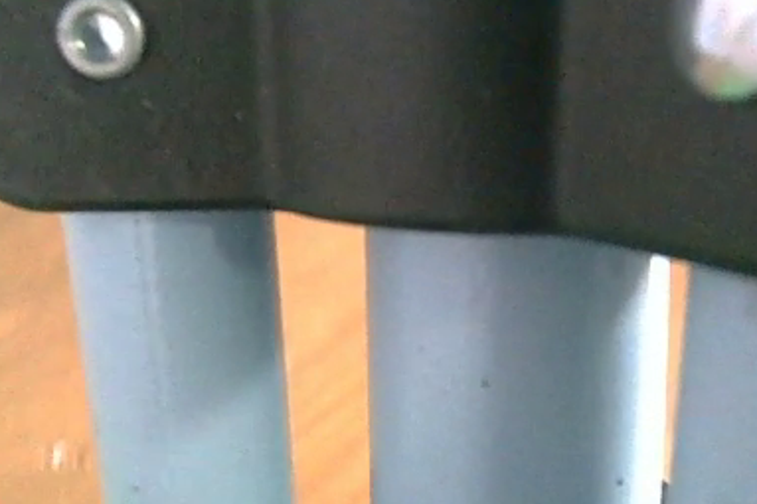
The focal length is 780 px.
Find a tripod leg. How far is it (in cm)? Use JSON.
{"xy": [176, 291], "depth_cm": 6.0}
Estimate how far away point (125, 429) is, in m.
0.06
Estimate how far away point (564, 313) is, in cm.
5.4
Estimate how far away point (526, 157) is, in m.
0.05
